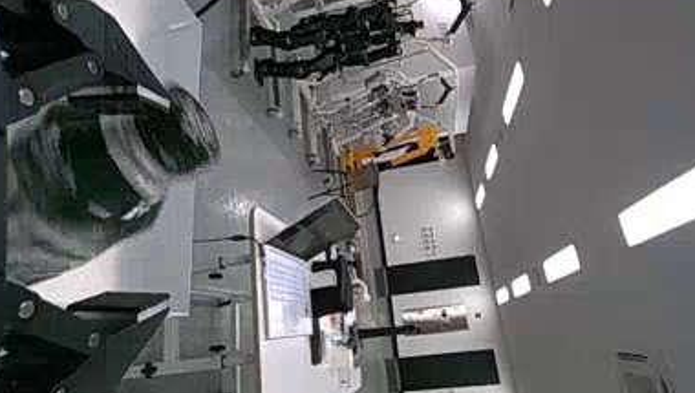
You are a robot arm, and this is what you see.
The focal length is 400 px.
The camera sees point (428, 384) at a depth of 6.48 m.
Between point (255, 273) and point (198, 309), the object deeper in the scene is point (198, 309).
The straight-line distance between point (562, 161) and point (255, 273) is 3.89 m.
